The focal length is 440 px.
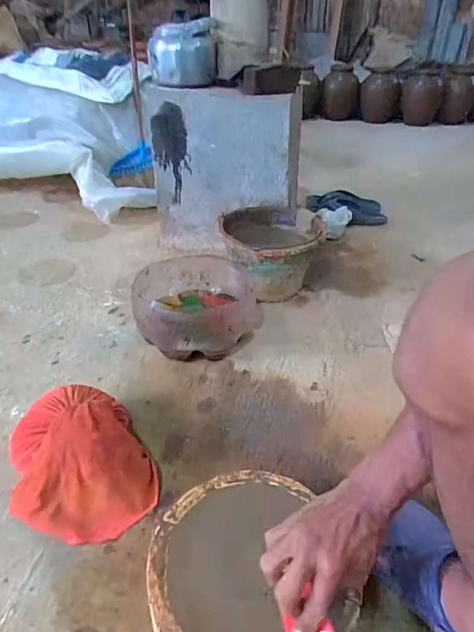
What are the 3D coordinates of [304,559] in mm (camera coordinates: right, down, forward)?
(66, 238, 427)

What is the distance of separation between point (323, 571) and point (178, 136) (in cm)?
100.0

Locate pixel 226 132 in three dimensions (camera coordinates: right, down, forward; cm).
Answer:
(-2.6, -45.2, 107.5)

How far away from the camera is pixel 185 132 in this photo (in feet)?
3.58

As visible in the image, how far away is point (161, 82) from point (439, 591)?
1124 mm

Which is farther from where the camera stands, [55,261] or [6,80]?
[6,80]

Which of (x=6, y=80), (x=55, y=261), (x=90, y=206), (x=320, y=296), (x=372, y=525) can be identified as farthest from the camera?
(x=6, y=80)

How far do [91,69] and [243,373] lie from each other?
1423mm

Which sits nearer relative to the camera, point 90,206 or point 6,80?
point 90,206

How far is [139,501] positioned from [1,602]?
18.1 centimetres

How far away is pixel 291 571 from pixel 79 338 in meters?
0.65

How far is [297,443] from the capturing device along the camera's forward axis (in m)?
0.70

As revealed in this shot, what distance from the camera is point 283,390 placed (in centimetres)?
78.4

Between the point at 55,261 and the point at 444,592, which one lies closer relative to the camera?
the point at 444,592

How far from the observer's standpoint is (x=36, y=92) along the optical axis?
63.77 inches

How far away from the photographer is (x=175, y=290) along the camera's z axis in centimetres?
98.3

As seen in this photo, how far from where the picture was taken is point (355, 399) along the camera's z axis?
773mm

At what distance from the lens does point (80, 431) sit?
1.907 ft

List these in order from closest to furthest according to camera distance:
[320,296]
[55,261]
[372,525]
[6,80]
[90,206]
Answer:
[372,525], [320,296], [55,261], [90,206], [6,80]

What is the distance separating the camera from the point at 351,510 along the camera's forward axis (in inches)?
17.42

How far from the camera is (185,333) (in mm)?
798

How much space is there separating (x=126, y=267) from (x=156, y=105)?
426 mm

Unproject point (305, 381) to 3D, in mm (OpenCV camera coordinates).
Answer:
(127, 121, 807)
